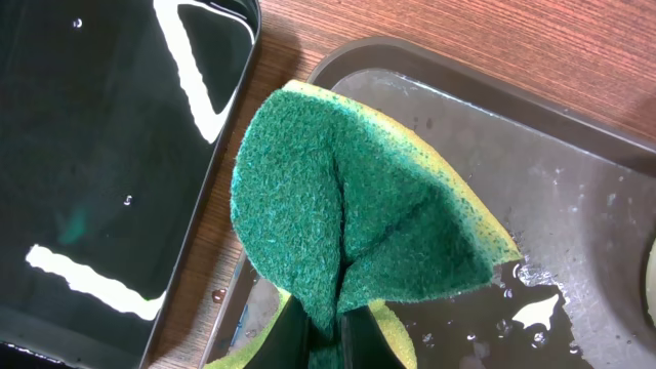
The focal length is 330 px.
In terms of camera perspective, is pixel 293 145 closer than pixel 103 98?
Yes

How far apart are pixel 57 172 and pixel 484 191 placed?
276mm

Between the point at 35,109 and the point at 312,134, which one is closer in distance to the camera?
the point at 312,134

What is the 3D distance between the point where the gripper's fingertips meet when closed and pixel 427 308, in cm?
15.0

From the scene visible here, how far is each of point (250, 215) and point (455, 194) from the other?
4.9 centimetres

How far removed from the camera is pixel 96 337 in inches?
8.75

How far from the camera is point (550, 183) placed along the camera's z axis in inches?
8.40

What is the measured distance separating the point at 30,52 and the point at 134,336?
0.636 ft

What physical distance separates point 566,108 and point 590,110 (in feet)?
0.081

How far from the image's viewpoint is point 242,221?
0.083 m

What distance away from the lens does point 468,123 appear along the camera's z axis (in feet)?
0.690

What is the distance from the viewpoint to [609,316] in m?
0.221

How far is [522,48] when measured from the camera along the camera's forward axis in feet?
0.684

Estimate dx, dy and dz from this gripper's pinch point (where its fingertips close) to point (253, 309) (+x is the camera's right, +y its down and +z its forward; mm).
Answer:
(-49, 48, 125)

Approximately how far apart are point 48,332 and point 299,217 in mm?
248

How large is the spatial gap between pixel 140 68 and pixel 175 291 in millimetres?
146

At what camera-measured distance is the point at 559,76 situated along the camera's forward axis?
8.26 inches

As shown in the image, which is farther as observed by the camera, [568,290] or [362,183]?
[568,290]

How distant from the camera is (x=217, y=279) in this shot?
22.1 cm

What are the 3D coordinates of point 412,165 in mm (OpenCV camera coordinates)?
(20, -5, 79)

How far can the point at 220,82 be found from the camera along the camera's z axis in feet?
0.681

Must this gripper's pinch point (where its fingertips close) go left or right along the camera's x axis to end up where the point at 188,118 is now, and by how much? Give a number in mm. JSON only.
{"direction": "left", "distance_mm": 88}

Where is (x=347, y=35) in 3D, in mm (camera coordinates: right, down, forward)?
(12, -94, 208)

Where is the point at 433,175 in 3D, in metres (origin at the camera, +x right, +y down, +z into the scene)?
(0.024, -0.002, 0.078)

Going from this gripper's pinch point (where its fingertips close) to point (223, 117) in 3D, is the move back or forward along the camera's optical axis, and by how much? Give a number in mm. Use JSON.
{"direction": "forward", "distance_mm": 114}
